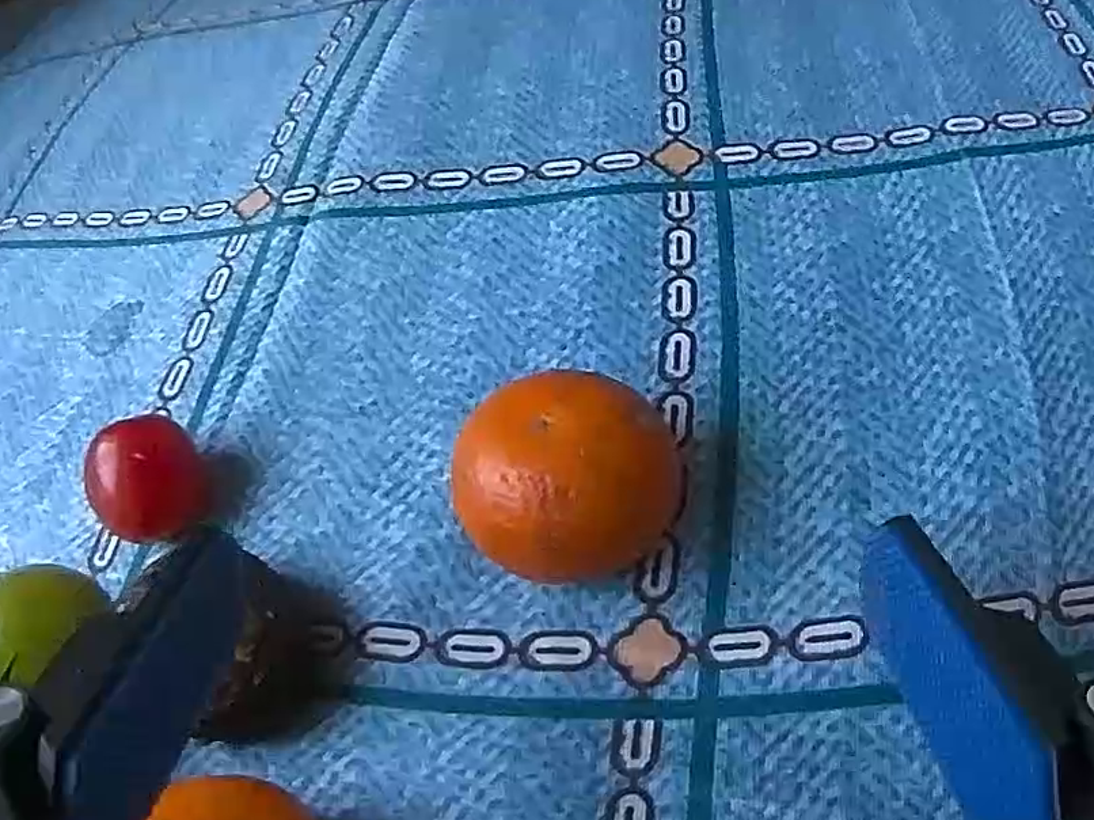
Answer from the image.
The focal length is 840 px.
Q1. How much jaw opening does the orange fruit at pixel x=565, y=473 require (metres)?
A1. 0.040

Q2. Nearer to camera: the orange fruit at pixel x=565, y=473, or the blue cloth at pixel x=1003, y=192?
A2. orange fruit

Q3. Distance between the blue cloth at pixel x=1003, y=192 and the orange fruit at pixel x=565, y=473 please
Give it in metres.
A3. 0.134

